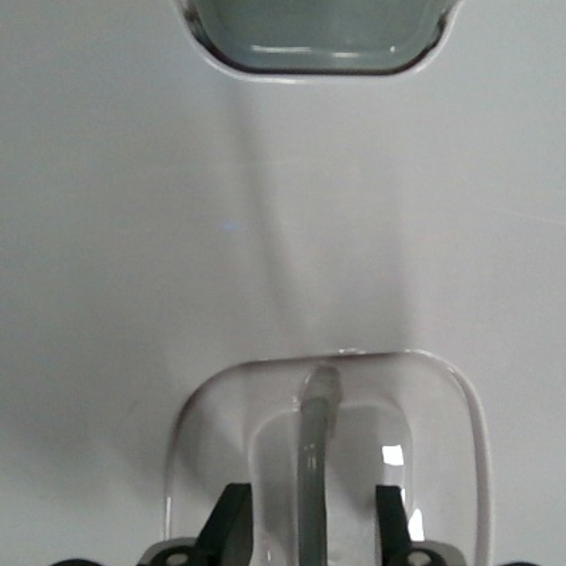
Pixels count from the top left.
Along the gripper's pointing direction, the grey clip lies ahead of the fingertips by 5.4 centimetres.
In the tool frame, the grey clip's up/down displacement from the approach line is 17.1 centimetres up.
